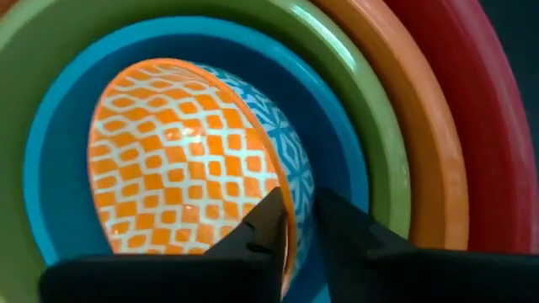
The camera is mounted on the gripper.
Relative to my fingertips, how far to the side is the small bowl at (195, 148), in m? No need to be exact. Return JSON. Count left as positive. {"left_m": 0.05}
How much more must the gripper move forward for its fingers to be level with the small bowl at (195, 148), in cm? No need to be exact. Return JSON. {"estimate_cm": 4}
